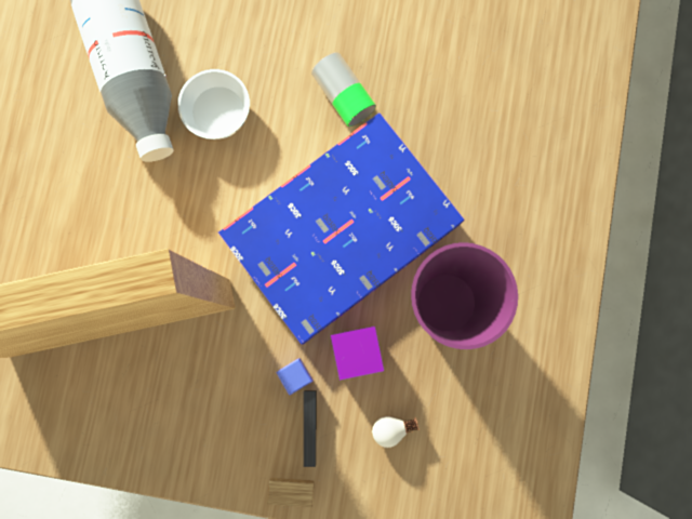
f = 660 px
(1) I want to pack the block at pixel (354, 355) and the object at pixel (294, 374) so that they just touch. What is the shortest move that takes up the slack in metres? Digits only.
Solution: 0.025
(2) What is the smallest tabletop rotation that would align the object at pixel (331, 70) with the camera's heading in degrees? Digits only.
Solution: 30
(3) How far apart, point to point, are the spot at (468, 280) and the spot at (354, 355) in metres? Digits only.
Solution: 0.126
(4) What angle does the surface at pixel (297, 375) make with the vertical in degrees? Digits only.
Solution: 90
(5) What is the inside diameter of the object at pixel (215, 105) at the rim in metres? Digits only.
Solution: 0.062
